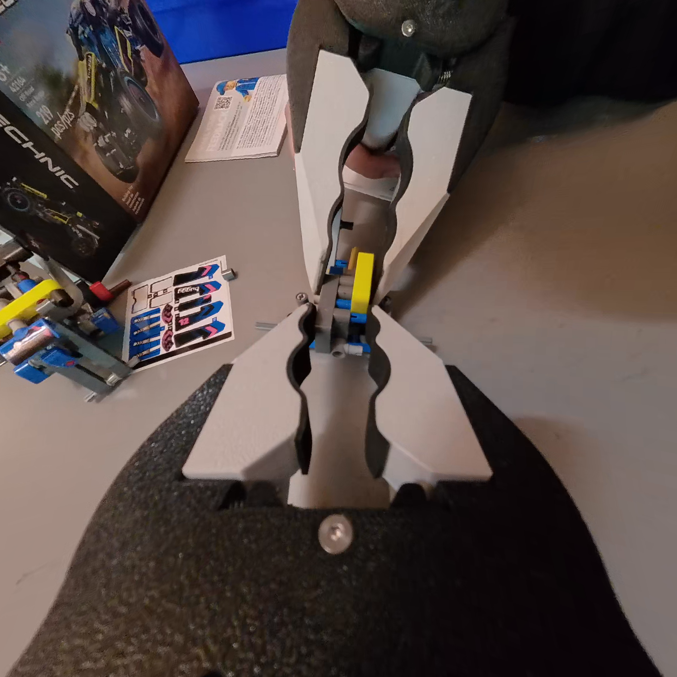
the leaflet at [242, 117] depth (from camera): 30 cm
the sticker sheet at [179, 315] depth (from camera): 21 cm
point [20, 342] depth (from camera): 15 cm
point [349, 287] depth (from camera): 14 cm
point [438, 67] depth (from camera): 12 cm
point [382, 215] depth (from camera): 22 cm
